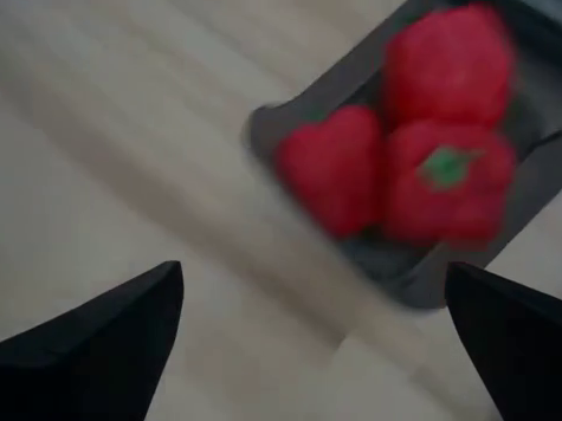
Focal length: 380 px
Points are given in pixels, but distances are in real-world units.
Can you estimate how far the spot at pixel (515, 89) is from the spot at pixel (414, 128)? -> 5.1 in
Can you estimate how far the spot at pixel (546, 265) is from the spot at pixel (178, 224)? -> 10.0 in
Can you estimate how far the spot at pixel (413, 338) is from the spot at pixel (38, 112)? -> 12.7 in
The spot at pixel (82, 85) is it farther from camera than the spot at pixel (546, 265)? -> yes
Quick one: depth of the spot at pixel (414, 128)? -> 8.0 in
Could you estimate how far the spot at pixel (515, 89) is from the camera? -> 10.8 in
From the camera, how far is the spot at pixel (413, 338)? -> 10.0 in
